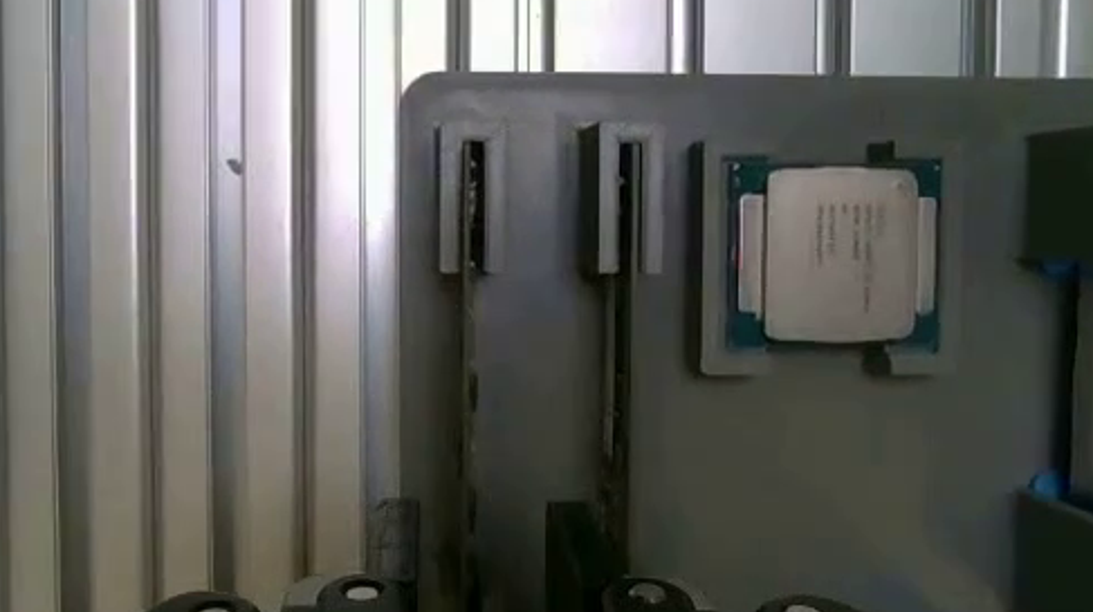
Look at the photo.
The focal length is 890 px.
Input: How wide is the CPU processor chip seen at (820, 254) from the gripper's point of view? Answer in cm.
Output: approximately 5.1 centimetres
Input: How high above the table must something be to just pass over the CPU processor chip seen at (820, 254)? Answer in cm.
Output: approximately 2.1 centimetres
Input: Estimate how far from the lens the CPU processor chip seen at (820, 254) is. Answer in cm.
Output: approximately 21.2 centimetres
